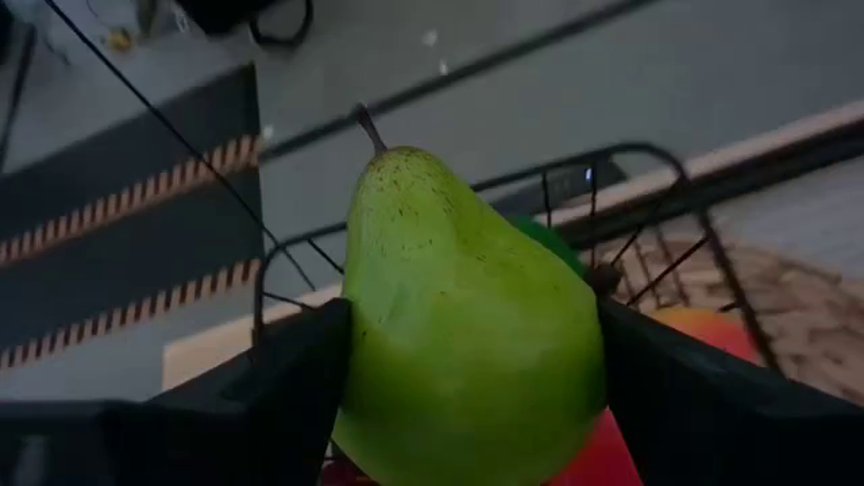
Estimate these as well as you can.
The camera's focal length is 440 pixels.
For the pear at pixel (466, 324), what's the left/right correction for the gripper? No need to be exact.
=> 4 millimeters left.
